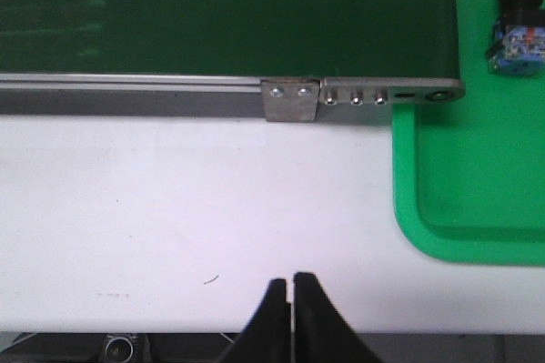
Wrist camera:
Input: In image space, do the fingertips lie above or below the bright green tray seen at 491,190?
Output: Below
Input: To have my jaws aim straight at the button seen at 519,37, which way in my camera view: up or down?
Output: Up
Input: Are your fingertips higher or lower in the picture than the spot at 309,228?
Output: Lower
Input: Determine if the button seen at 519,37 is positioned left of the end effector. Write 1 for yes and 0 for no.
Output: 0
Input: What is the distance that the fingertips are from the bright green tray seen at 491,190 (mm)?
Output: 229 mm
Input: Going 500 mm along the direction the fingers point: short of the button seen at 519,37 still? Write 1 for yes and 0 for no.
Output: 0
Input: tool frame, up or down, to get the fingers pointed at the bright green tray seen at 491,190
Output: Down
